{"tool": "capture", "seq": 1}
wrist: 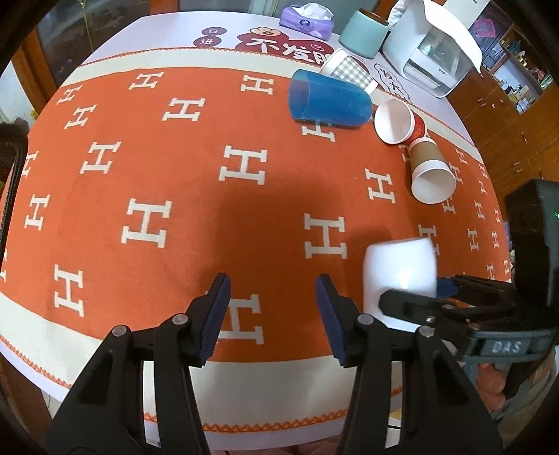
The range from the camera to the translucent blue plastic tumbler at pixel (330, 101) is 0.22 m.
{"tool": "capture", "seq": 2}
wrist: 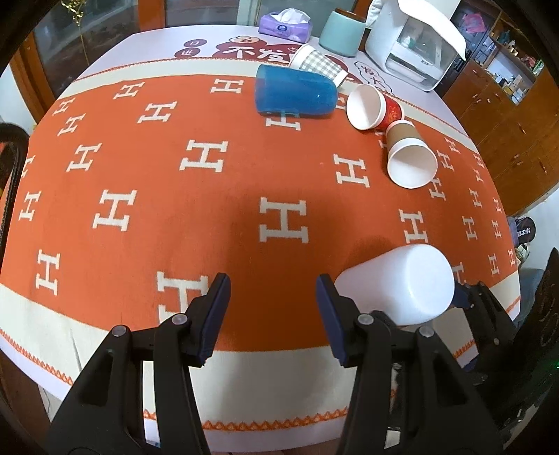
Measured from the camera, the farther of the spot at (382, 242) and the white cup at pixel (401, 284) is the spot at (382, 242).
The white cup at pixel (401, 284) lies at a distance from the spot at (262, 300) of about 0.11 m.
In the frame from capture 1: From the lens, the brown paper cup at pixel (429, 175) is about 0.24 m away.
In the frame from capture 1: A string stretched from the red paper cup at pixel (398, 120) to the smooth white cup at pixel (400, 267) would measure 0.24 m.
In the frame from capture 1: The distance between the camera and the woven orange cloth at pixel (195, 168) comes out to 0.21 m.
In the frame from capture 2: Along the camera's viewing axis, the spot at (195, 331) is 0.07 m out.
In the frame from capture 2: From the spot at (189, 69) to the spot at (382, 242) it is 0.41 m.
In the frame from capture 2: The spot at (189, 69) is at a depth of 0.29 m.
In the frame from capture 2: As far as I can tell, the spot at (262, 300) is 0.17 m from the camera.
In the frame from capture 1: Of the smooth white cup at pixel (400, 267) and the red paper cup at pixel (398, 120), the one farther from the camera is the red paper cup.
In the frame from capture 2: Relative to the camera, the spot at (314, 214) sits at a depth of 0.22 m.
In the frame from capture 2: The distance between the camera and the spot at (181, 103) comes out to 0.25 m.
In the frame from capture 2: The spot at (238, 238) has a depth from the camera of 0.19 m.
